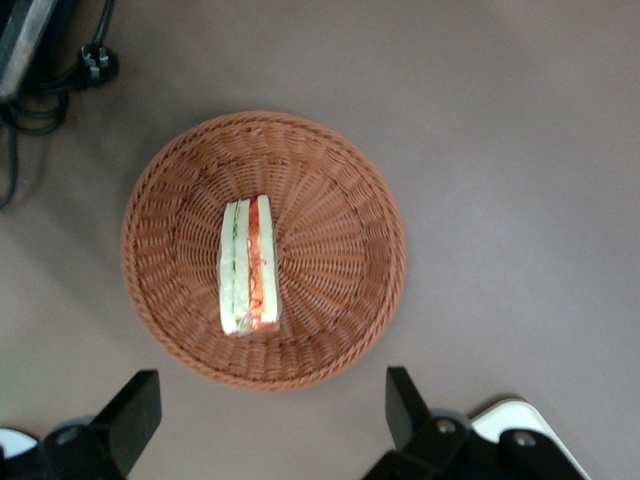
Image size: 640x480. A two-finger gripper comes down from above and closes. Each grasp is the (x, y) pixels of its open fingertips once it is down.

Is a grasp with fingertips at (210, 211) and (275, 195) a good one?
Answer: No

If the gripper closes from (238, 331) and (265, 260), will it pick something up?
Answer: No

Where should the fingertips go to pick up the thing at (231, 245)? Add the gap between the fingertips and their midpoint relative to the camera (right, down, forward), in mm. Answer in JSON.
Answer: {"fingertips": [[210, 294], [286, 277]], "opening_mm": 73, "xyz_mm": [-68, 37, 354]}

